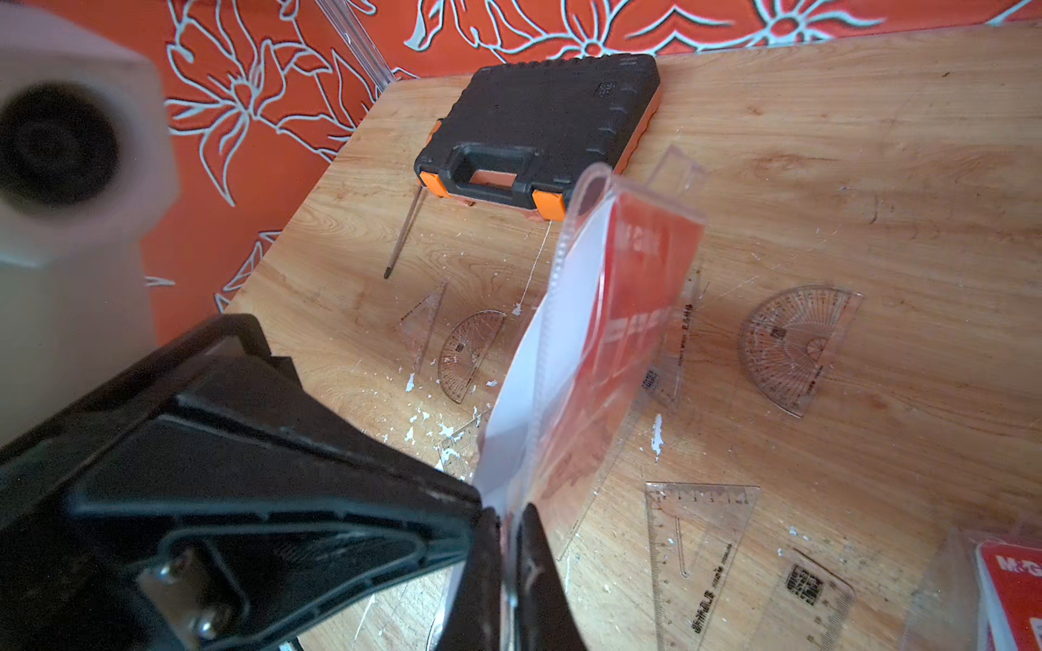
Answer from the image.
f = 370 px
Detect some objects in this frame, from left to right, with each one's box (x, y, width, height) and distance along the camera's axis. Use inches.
- black tool case: [414, 54, 246, 165], 16.4 in
- clear straight ruler: [645, 482, 115, 169], 9.6 in
- clear straight ruler: [746, 548, 109, 103], 8.2 in

